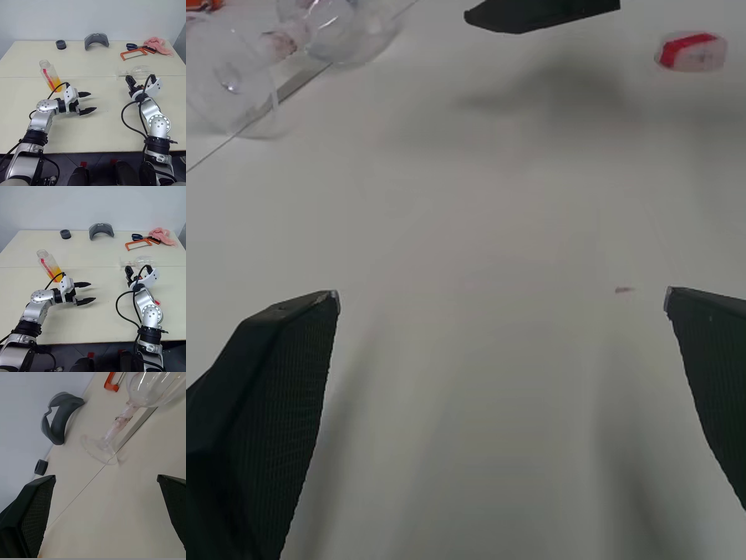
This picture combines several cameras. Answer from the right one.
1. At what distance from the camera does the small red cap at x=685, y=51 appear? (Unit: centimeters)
30.0
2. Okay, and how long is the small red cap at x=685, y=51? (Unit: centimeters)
4.2
